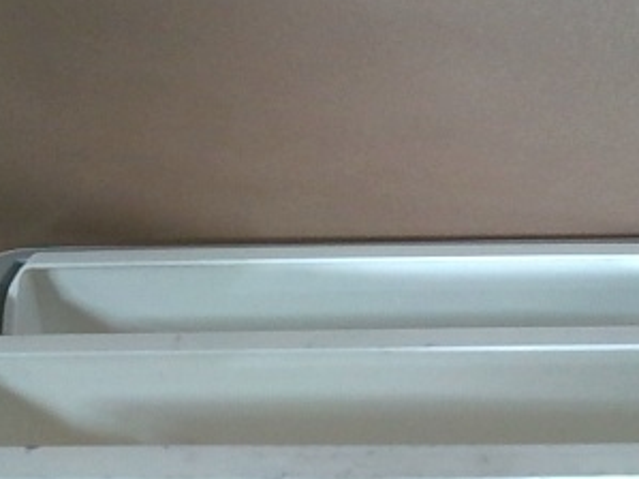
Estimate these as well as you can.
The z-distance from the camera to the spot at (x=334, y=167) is 0.307 m.
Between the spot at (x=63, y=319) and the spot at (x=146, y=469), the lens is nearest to the spot at (x=146, y=469).
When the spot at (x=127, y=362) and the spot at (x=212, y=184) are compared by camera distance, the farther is the spot at (x=212, y=184).
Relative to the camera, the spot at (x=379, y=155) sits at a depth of 0.305 m.
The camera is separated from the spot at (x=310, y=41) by 0.289 m.
